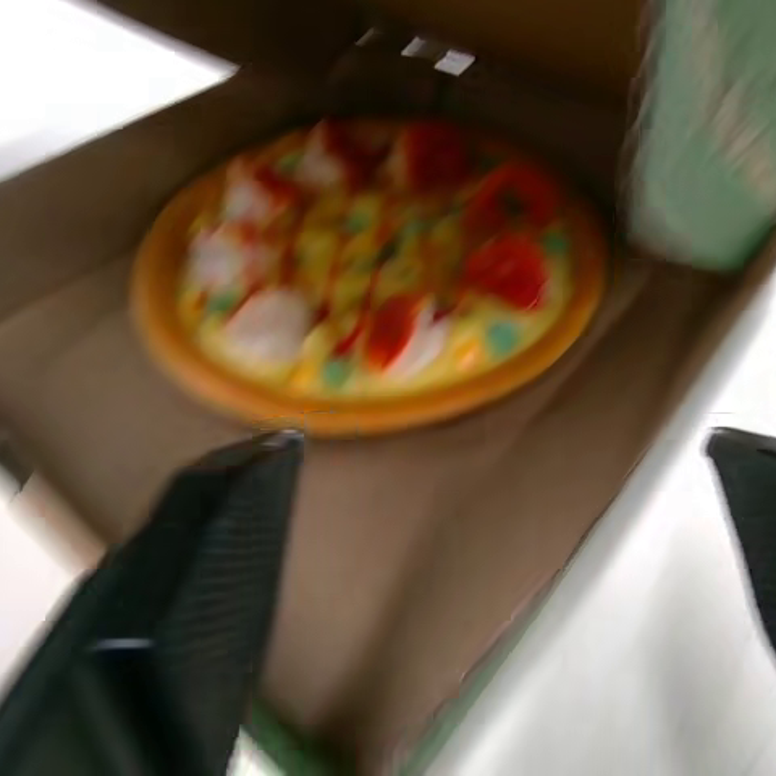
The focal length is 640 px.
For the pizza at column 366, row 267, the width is 16.8 cm.
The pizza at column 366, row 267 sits 22.2 cm from the camera.
